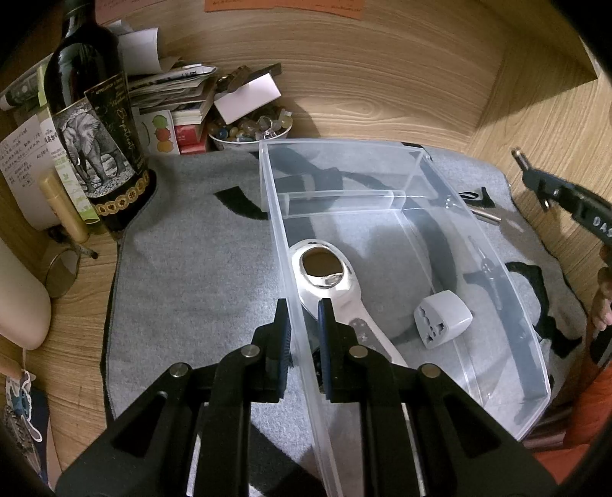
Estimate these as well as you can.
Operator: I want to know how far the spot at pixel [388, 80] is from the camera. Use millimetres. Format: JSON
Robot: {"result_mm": 285}
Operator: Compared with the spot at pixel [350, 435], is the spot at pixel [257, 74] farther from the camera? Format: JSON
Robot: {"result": true}
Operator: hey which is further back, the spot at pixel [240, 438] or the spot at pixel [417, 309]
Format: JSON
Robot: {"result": "spot at pixel [417, 309]"}
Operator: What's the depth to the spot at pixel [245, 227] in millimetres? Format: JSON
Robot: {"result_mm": 211}
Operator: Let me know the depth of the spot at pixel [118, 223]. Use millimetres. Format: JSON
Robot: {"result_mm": 166}
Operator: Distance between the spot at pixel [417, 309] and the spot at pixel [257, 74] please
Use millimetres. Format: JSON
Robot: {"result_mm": 289}
